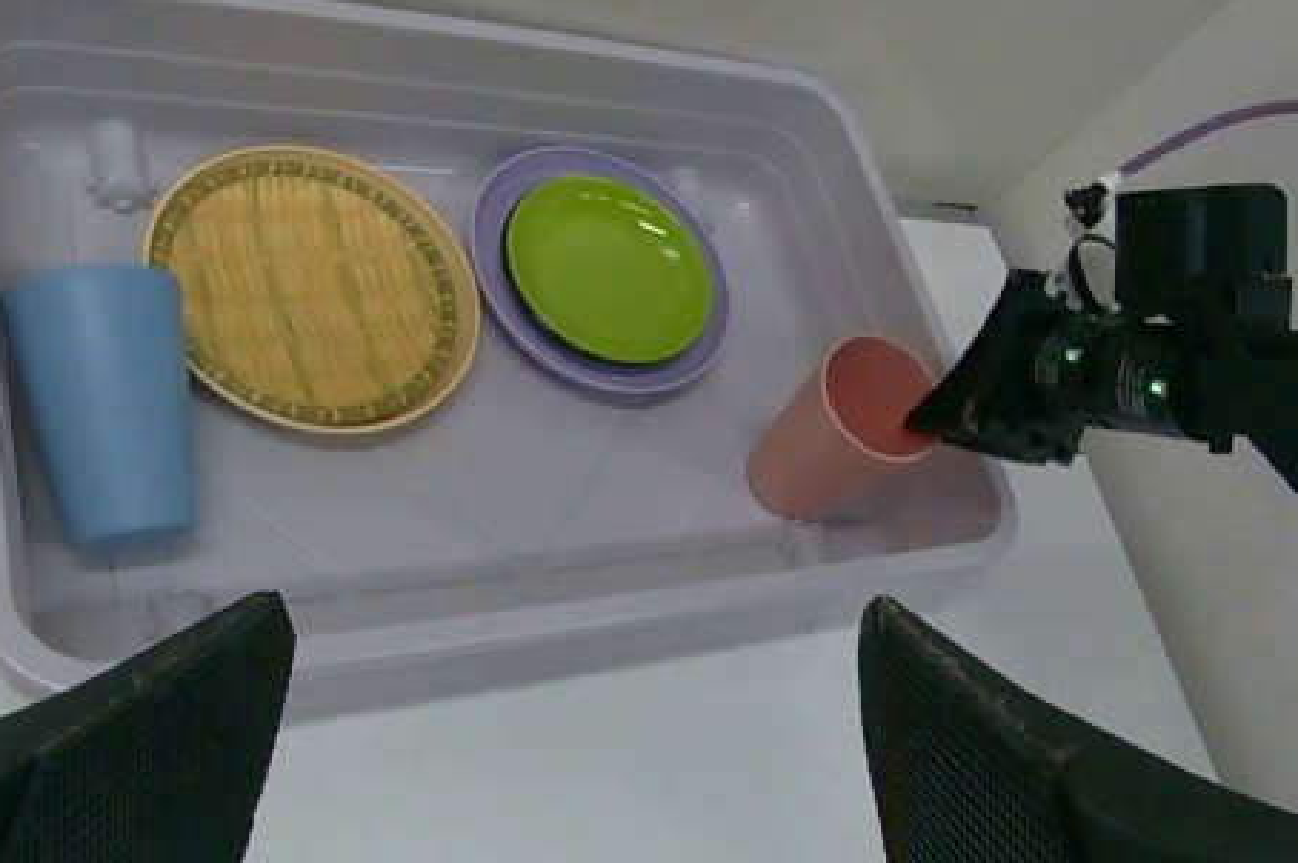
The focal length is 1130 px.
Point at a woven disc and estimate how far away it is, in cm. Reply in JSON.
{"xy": [330, 287], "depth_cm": 68.1}
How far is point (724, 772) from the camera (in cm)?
68.3
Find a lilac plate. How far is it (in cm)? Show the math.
Location: (550, 161)
Endpoints: (475, 211), (723, 335)
Size in the image = √((723 − 475)² + (335 − 211)²) = 277 px
Physical size ≈ 19.5 cm
Distance from the camera = focal length × physical size ÷ size in the image = 1130 × 19.5 ÷ 277 = 79.5 cm
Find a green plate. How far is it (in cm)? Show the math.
Location: (607, 267)
Endpoints: (531, 192), (686, 347)
Size in the image = √((686 − 531)² + (347 − 192)²) = 219 px
Physical size ≈ 15.2 cm
Distance from the camera = focal length × physical size ÷ size in the image = 1130 × 15.2 ÷ 219 = 78.4 cm
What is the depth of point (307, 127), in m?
0.713
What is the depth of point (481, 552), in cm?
66.7
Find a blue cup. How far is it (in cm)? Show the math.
Location: (92, 332)
Endpoints: (80, 266), (150, 543)
Size in the image = √((150 − 80)² + (543 − 266)²) = 286 px
Physical size ≈ 13.6 cm
Distance from the camera = focal length × physical size ÷ size in the image = 1130 × 13.6 ÷ 286 = 53.7 cm
